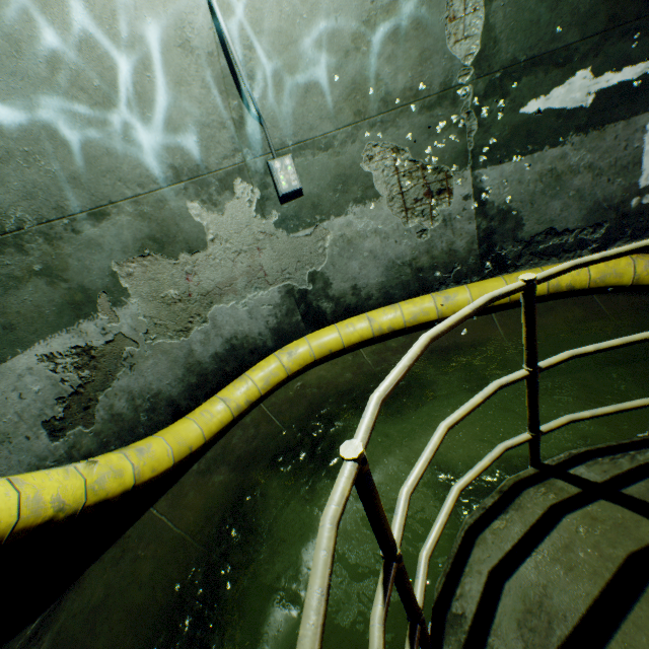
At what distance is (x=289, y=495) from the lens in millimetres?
3381

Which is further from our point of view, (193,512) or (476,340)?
(476,340)

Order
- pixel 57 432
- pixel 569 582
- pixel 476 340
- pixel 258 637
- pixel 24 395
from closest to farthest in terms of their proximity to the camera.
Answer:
1. pixel 569 582
2. pixel 258 637
3. pixel 24 395
4. pixel 57 432
5. pixel 476 340

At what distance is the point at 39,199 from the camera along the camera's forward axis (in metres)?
2.77

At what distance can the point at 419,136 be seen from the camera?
3.96 m

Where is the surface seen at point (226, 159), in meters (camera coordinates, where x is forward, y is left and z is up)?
(3.67, 1.11, 1.86)

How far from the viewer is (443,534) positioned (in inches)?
107

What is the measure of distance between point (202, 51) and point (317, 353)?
11.4ft

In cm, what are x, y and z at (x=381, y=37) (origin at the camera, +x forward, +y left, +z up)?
(329, -58, 292)

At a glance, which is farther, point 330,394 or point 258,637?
point 330,394

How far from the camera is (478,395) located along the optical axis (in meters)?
1.62

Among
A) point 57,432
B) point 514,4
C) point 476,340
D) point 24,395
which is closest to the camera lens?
point 24,395

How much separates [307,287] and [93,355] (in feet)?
8.68

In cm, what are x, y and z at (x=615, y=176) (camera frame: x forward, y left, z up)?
(405, -363, 184)

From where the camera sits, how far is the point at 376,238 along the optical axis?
14.9ft

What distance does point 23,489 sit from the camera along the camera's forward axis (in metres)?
2.09

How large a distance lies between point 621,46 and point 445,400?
13.9 ft

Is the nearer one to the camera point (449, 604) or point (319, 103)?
point (449, 604)

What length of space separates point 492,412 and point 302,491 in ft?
7.45

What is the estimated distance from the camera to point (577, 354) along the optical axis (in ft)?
5.49

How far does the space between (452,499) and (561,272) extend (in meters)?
1.23

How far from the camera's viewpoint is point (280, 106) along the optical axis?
3.54 meters

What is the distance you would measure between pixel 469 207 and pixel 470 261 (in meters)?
0.76
